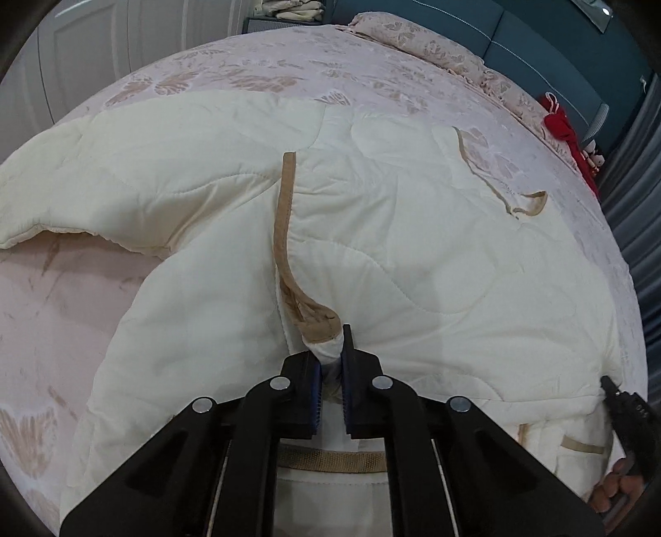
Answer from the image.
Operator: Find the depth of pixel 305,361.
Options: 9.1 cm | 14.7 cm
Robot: 9.1 cm
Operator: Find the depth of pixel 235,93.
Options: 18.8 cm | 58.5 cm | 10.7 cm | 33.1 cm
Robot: 18.8 cm
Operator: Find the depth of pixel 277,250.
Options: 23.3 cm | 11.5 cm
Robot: 11.5 cm
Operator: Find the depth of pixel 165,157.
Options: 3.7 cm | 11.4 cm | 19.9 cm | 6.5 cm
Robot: 11.4 cm
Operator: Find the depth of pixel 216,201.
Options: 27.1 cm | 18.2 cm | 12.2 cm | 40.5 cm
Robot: 12.2 cm
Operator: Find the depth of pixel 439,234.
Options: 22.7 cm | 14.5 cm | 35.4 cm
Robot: 14.5 cm
